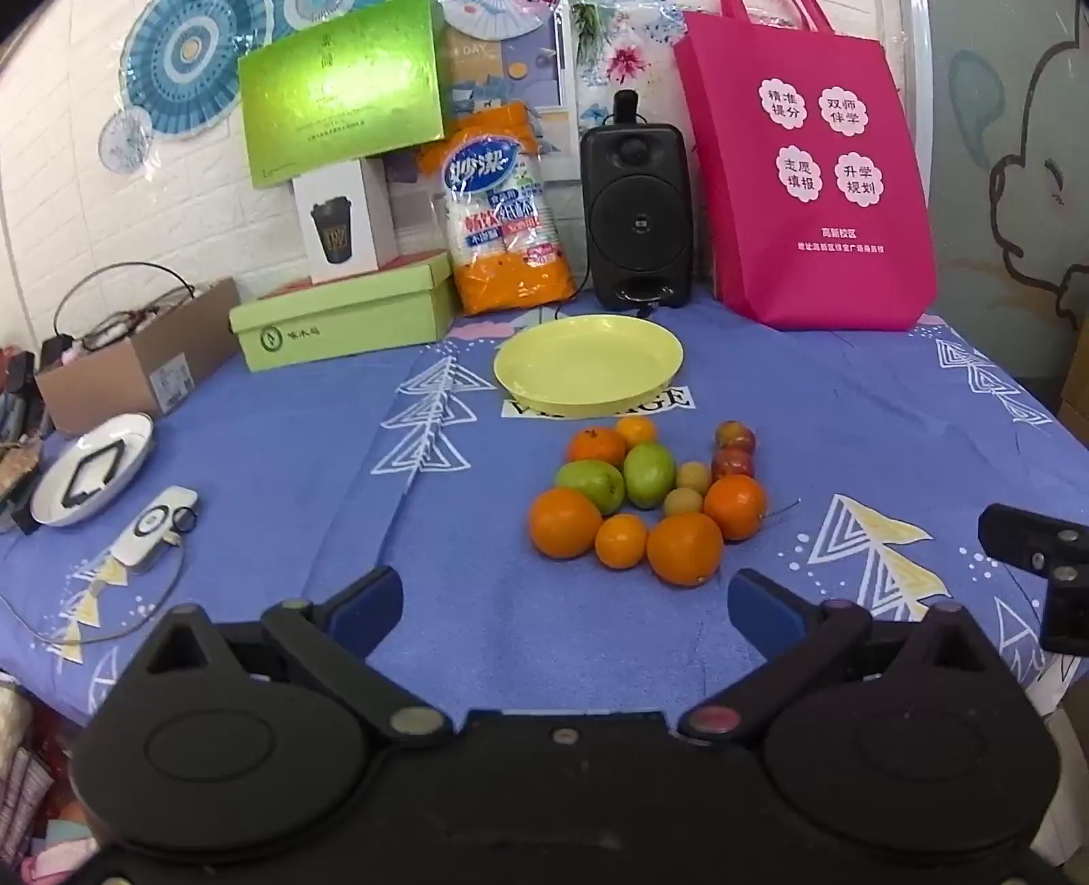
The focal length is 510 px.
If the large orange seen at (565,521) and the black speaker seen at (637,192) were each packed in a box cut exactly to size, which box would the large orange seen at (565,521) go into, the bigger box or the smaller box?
the smaller box
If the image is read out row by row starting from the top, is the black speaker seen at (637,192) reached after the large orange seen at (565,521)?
no
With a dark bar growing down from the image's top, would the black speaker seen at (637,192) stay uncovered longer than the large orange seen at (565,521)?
no
